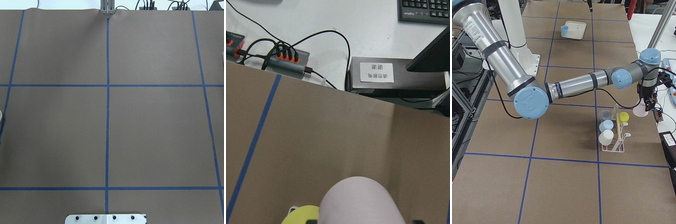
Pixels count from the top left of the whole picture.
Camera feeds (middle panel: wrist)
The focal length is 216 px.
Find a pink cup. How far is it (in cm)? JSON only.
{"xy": [359, 202], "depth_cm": 15.6}
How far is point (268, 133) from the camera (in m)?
0.420
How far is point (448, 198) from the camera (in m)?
0.420
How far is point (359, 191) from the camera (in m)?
0.169
